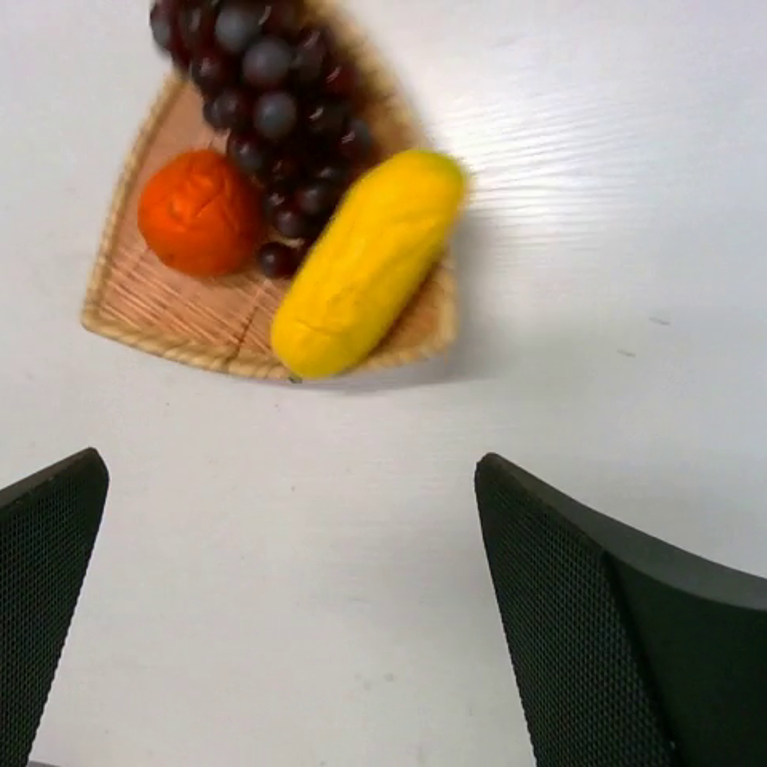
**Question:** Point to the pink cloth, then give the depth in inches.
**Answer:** No pink cloth in view, so I can't say.

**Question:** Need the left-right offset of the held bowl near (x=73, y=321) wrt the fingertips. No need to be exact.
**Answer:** I don't see the held bowl anywhere in the frame.

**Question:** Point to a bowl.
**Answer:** (x=165, y=321)

